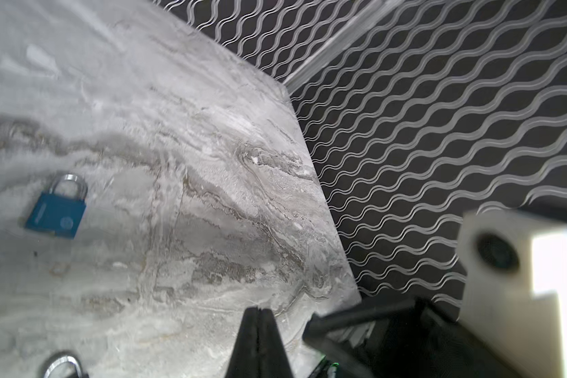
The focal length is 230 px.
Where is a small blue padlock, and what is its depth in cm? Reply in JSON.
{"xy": [57, 215], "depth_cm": 21.9}
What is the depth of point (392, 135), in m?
0.633
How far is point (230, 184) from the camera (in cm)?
43.0
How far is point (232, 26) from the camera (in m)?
0.599
